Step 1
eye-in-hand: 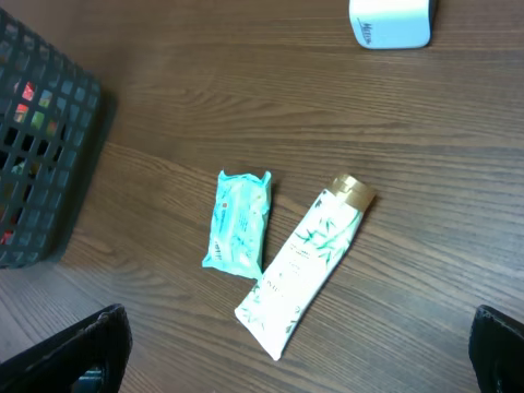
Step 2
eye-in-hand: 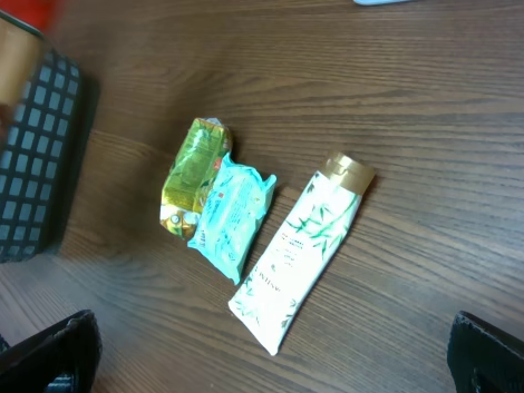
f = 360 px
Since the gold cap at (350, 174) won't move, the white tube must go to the right in the image to meet it.
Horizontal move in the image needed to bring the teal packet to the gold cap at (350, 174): right.
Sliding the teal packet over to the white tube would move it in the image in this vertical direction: down.
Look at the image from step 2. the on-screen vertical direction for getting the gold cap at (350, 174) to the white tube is down
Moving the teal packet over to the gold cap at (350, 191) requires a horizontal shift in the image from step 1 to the right.
